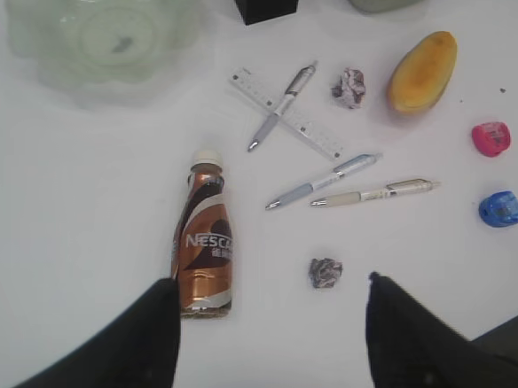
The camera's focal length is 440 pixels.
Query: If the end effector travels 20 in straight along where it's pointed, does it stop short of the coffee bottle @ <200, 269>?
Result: No.
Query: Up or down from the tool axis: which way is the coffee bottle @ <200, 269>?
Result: Down.
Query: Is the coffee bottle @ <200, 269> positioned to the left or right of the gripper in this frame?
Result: Left.
